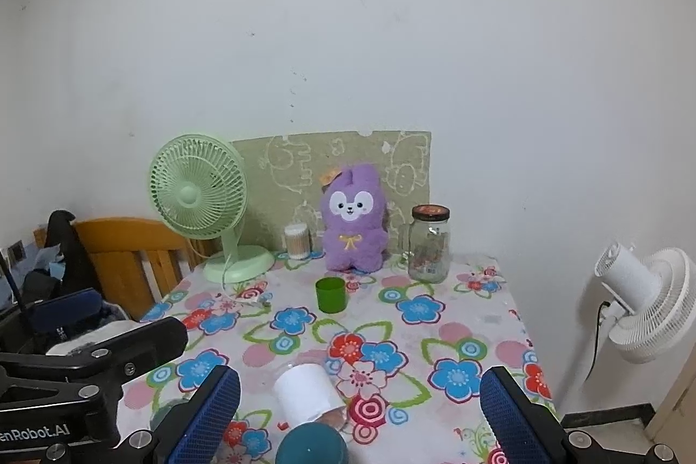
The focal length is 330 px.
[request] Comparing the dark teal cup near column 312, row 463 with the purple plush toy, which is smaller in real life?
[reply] dark teal cup
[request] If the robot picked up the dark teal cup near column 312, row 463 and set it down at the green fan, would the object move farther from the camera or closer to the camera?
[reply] farther
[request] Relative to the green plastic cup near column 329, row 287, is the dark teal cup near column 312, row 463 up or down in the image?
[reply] down
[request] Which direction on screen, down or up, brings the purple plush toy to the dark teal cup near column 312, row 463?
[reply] down
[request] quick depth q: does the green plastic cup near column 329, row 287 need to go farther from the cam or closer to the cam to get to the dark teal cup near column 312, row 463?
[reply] closer
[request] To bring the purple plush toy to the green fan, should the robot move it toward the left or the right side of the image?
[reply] left
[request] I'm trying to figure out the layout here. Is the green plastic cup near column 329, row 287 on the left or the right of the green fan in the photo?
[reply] right
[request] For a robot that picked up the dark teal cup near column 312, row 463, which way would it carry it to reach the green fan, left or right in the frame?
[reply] left
